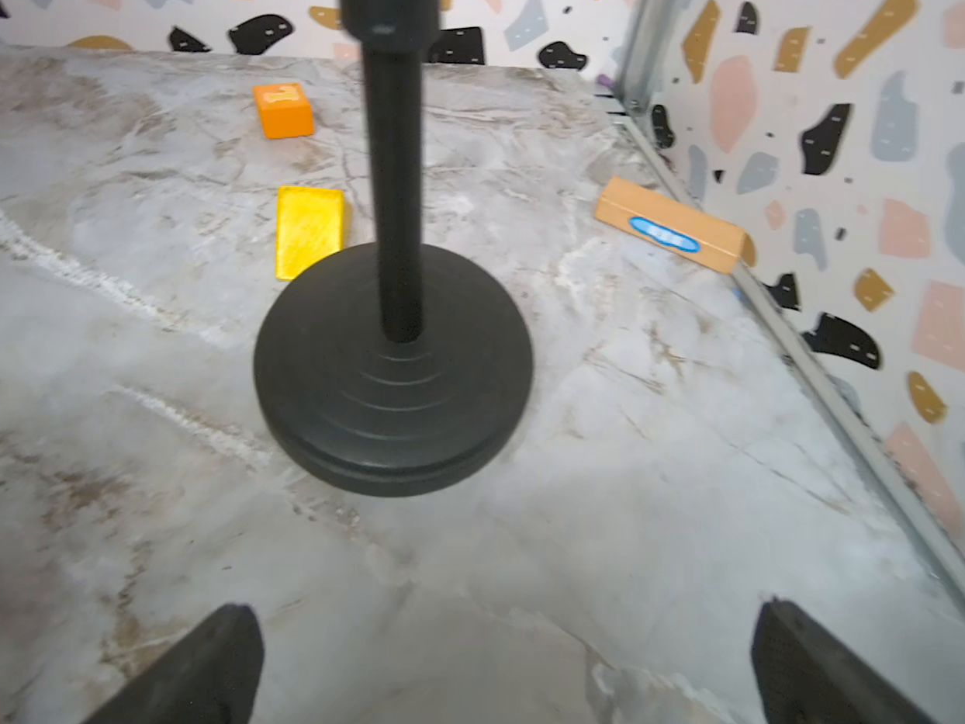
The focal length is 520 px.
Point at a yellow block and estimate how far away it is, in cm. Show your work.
Position in the image: (312, 209)
Endpoints: (277, 233), (344, 235)
Span in the image = sqrt((344 - 277)^2 + (235 - 233)^2) = 67 px
Physical span ≈ 3.1 cm
Depth = focal length * physical span / span in the image = 520 * 3.1 / 67 = 24.1 cm
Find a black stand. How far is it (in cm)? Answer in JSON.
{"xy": [389, 375], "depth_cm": 19.7}
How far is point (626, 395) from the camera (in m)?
0.237
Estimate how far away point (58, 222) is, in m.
0.249
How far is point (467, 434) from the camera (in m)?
0.194
